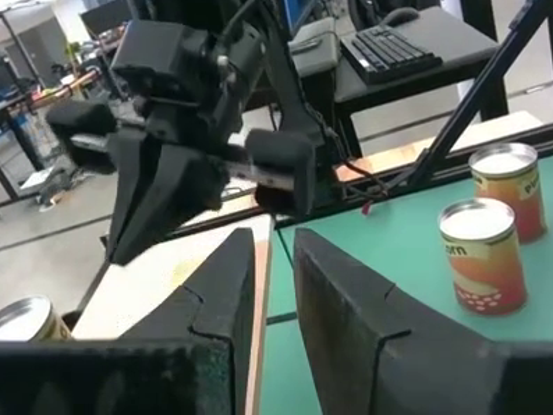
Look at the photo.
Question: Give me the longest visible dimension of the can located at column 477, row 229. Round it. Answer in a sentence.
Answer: It measures roughly 11 cm.

